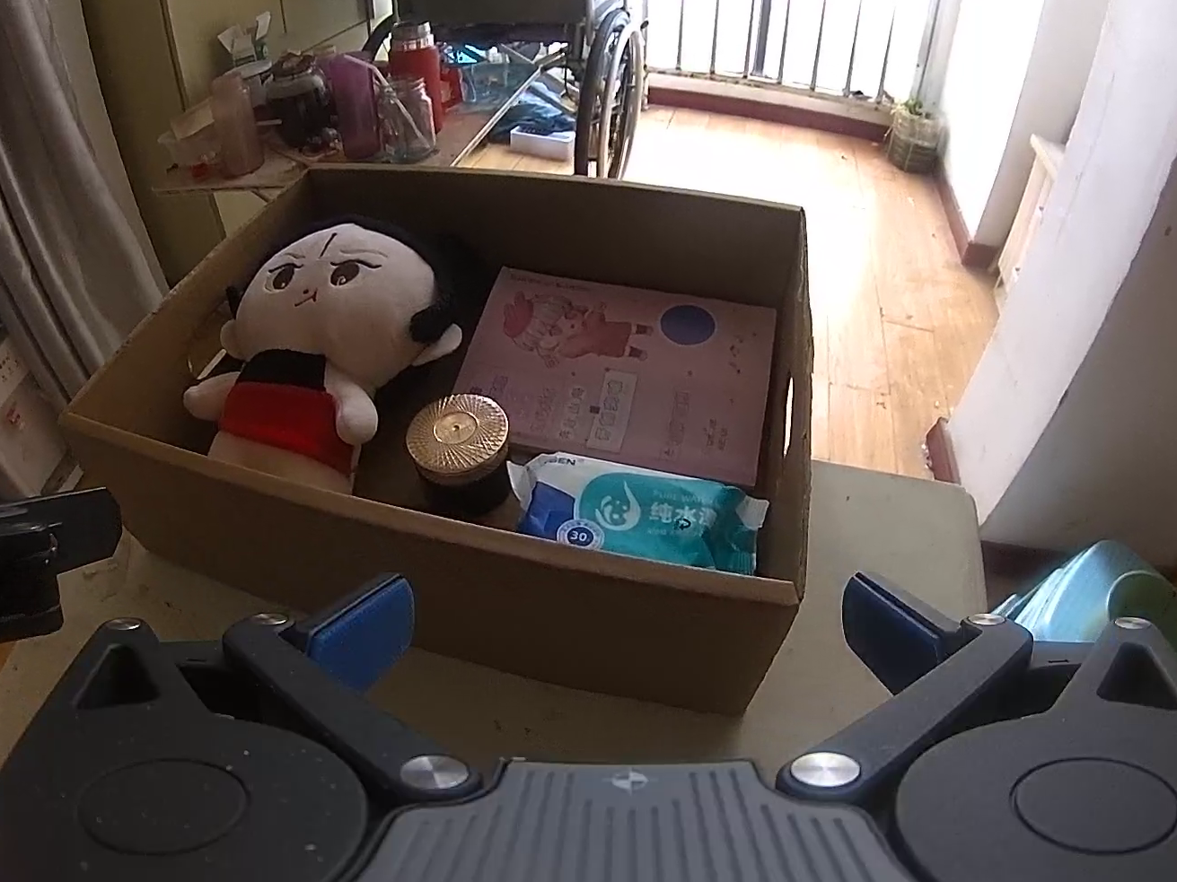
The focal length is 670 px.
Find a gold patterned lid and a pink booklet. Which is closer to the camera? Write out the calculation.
Gold patterned lid: at (458, 439), depth ≈ 34.1 cm
Pink booklet: at (618, 374), depth ≈ 41.1 cm
Compare the depths: 34.1 < 41.1
Closer: gold patterned lid
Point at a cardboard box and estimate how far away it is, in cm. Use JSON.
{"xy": [508, 600], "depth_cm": 24.5}
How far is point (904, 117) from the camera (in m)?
1.939
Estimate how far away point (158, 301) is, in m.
1.024
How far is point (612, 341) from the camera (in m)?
0.425
